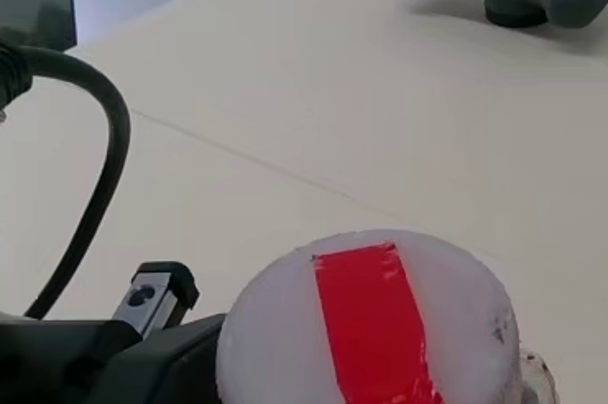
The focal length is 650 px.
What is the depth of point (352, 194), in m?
0.421
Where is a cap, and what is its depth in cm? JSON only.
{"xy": [367, 362], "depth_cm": 7.7}
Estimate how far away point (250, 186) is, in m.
0.440
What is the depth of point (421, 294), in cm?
8.2
